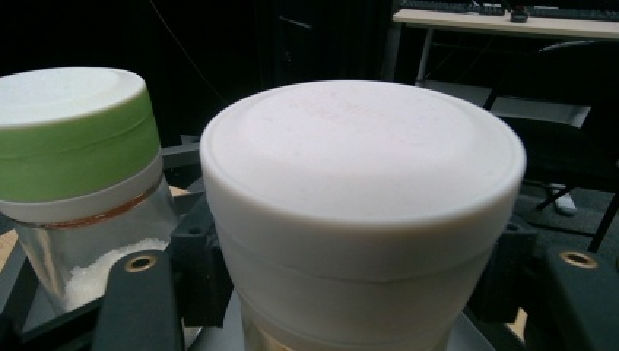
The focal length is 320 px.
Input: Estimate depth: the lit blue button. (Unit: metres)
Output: no lit blue button in this image
Input: Depth reading at the white-lidded jar near <361, 192> (metres)?
Output: 0.048m
